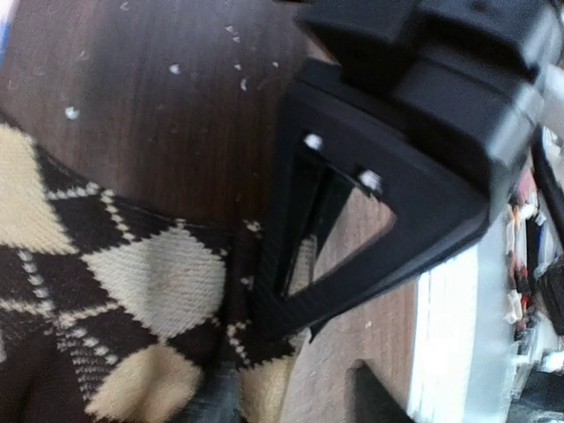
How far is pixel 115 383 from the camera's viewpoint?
7.3 cm

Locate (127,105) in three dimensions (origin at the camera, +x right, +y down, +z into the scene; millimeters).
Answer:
(-56, -39, 86)

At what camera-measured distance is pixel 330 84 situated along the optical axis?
73 mm

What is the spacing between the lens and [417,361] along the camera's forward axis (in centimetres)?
18.9

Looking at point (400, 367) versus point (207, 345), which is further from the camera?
point (400, 367)

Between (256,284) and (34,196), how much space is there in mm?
77

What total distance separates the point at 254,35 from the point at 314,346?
0.15 meters

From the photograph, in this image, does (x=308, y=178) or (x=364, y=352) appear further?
(x=364, y=352)

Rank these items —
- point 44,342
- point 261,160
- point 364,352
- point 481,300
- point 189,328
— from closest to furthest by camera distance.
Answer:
point 44,342
point 189,328
point 261,160
point 364,352
point 481,300

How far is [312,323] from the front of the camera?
0.276 ft

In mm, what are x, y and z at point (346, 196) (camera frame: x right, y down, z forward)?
(22, -9, 115)

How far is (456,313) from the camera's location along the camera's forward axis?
230 mm

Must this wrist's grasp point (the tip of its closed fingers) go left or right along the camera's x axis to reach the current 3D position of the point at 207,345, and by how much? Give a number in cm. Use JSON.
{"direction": "left", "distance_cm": 3.0}

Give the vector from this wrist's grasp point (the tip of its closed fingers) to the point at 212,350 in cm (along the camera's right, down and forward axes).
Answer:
(-2.8, -0.7, 0.3)

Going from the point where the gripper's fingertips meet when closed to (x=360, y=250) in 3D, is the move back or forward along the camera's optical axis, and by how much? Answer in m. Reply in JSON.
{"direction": "back", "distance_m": 0.023}

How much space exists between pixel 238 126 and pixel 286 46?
0.186ft

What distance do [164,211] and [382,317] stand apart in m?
0.13

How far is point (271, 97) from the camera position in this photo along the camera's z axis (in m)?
0.12

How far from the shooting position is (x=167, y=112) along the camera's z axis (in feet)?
0.31

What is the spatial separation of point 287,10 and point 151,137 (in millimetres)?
107

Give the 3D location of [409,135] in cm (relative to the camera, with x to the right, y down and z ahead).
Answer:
(2.5, -1.8, 5.8)

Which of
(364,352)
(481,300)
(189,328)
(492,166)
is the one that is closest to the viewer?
(492,166)

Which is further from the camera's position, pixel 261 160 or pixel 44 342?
pixel 261 160

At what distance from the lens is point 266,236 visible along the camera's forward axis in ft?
0.31

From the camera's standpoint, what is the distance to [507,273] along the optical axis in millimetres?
372

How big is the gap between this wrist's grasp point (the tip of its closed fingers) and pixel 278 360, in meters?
0.007

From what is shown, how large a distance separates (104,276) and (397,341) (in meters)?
0.17
